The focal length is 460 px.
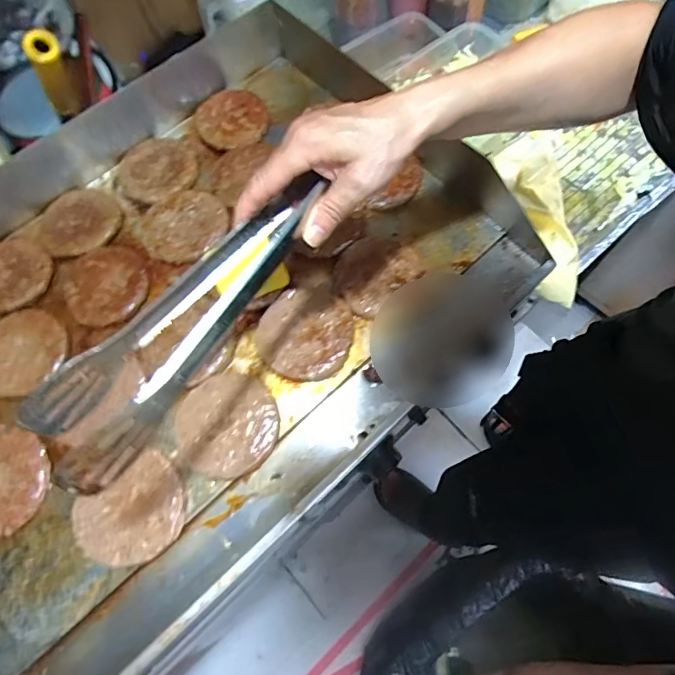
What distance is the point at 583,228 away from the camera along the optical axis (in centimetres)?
66.2

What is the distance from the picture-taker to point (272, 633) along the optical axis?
1143mm

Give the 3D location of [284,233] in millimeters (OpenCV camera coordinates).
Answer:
(-36, -72, 317)

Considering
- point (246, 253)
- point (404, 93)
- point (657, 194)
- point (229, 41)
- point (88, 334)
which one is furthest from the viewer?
point (657, 194)

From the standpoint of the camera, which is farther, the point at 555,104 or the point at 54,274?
the point at 54,274

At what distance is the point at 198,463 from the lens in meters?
0.437

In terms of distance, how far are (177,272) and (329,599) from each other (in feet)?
3.193

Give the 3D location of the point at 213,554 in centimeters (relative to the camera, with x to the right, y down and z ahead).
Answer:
(-11.3, 19.7, 43.2)

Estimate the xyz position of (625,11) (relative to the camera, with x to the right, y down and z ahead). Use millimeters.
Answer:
(213, -241, 329)

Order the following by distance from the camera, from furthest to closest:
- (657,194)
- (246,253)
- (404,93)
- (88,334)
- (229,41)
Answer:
(657,194) → (229,41) → (88,334) → (246,253) → (404,93)

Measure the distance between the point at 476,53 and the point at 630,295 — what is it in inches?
37.69

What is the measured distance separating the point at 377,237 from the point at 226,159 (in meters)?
0.214

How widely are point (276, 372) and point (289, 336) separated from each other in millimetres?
39

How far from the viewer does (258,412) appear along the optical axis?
458 mm

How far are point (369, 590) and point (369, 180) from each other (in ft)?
3.739

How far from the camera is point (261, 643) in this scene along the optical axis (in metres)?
1.138

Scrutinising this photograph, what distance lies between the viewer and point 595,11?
1.095ft

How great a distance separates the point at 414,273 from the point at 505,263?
0.365ft

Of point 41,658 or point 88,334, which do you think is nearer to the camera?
point 41,658

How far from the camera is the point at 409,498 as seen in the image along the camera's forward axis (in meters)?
1.212

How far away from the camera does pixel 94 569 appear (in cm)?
42.4

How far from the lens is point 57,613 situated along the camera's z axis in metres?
0.411

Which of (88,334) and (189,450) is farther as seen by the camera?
(88,334)
